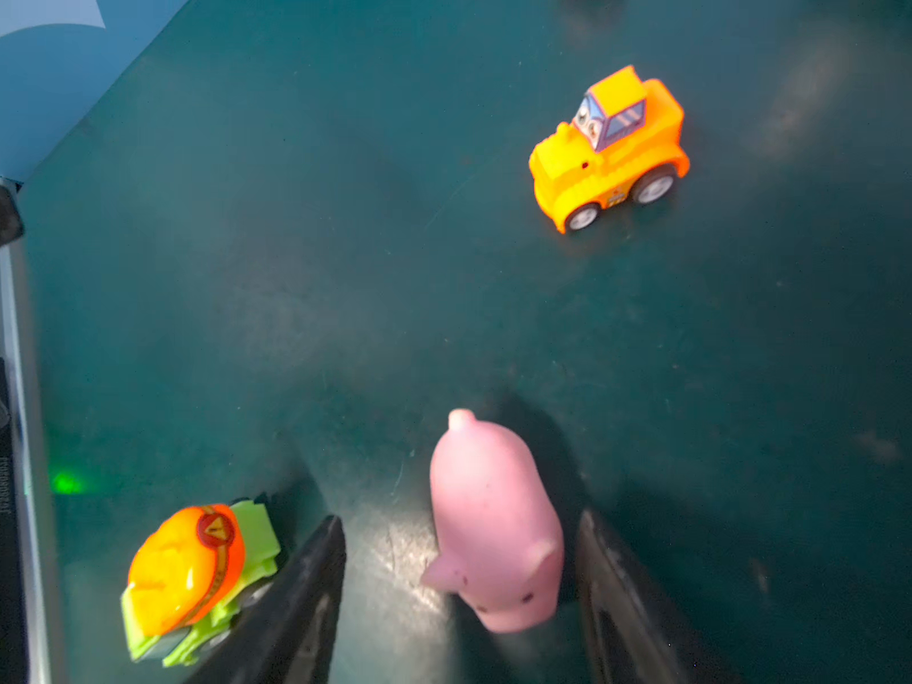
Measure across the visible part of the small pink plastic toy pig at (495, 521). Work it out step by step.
Physical size ≈ 3.1 cm
Edges: (433, 516), (561, 527)
Size in pixels = √((561 - 433)² + (527 - 516)²) = 128 px
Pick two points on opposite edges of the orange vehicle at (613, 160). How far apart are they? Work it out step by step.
Physical size ≈ 3.6 cm
Edges: (576, 113), (646, 203)
Size in pixels = √((646 - 576)² + (203 - 113)²) = 114 px
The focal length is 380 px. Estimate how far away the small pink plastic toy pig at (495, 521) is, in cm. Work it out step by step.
Depth = focal length × physical size / size in pixels = 380 × 3.1 / 128 = 9.2 cm
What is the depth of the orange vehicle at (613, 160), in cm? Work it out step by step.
Depth = focal length × physical size / size in pixels = 380 × 3.6 / 114 = 12.0 cm
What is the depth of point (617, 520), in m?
0.105
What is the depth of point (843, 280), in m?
0.103
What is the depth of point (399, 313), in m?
0.152
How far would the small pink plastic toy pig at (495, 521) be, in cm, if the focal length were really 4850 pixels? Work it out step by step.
Depth = focal length × physical size / size in pixels = 4850 × 3.1 / 128 = 117.5 cm
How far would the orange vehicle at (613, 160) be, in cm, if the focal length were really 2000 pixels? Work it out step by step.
Depth = focal length × physical size / size in pixels = 2000 × 3.6 / 114 = 63.2 cm
